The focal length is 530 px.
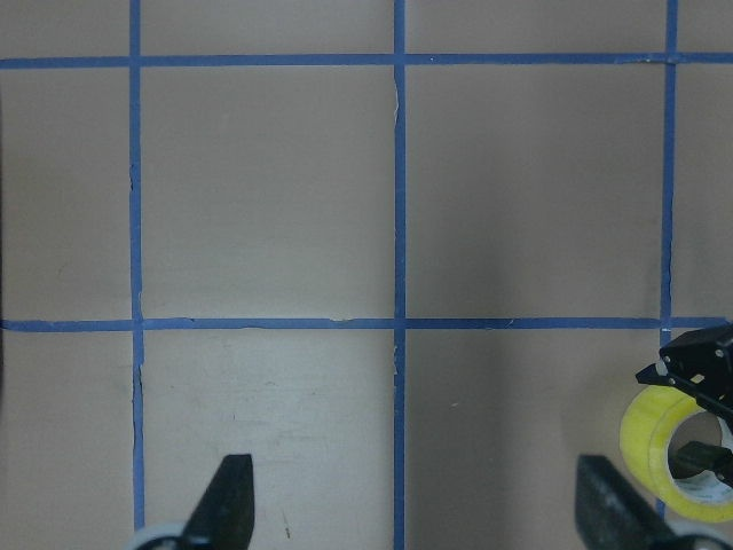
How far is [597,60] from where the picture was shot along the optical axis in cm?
46.5

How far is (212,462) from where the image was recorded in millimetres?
478

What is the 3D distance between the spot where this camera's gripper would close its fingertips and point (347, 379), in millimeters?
319

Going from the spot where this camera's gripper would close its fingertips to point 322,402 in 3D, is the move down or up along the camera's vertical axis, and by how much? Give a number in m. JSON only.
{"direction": "down", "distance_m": 0.057}

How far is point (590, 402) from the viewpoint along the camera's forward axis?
18.80 inches

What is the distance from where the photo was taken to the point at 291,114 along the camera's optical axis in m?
0.47

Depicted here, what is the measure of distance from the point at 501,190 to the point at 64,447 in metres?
0.46

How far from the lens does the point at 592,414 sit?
47.8 cm

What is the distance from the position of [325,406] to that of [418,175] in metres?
0.22

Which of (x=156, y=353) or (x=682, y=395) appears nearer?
(x=682, y=395)

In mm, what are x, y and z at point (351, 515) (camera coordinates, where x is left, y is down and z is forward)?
(19, 218, 480)

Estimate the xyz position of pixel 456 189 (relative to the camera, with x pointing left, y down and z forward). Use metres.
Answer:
(-0.075, -0.075, 0.470)

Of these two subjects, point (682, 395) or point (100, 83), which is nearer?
point (682, 395)

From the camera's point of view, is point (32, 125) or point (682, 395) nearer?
point (682, 395)

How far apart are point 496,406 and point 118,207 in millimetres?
381

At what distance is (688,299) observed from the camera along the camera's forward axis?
1.554 ft

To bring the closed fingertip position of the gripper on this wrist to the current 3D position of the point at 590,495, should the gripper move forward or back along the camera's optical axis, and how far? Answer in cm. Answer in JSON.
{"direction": "back", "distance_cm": 2.5}

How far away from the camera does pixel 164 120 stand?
1.539 ft

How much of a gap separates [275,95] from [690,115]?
36.7 cm

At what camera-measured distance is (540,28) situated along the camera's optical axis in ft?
1.52

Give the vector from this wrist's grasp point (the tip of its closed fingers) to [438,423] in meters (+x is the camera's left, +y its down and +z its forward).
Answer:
(-0.048, 0.076, 0.316)

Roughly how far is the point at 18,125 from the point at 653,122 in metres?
0.56

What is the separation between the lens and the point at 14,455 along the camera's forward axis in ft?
1.57

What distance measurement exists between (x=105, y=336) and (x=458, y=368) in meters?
0.32

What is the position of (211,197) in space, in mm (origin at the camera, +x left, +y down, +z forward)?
(142, -68, 471)
